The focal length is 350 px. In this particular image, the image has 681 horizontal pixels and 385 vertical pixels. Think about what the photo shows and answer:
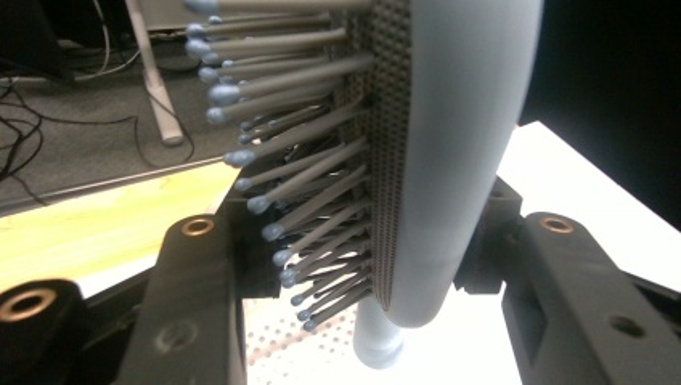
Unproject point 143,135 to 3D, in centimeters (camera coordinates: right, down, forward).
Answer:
(-71.6, -20.8, 126.6)

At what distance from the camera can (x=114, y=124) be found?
1282 millimetres

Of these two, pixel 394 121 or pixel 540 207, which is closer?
pixel 394 121

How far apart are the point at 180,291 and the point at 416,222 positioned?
4.5cm

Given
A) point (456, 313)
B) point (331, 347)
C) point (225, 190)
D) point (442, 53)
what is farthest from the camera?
point (225, 190)

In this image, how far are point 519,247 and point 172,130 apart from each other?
1.357 metres

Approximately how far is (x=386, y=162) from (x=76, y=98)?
5.523ft

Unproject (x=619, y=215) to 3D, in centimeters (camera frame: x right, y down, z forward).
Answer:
(30.4, 2.6, 37.4)

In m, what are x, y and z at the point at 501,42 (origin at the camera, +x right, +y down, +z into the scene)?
(0.022, -0.020, 0.047)

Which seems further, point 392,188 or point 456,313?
point 456,313

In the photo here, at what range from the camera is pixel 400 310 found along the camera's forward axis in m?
0.090

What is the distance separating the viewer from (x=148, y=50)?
4.292 ft

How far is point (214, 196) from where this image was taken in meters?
0.337

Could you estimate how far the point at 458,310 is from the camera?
0.917 feet

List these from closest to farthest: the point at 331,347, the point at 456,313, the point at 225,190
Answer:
1. the point at 331,347
2. the point at 456,313
3. the point at 225,190

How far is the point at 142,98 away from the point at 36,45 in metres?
0.348

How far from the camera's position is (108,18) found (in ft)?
3.977

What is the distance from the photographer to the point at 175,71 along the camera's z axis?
5.100 ft

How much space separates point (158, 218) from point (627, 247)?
1.498ft

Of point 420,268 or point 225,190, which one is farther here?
point 225,190

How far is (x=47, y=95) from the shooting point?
4.363ft

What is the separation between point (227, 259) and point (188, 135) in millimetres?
1363

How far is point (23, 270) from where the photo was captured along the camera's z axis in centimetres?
26.7
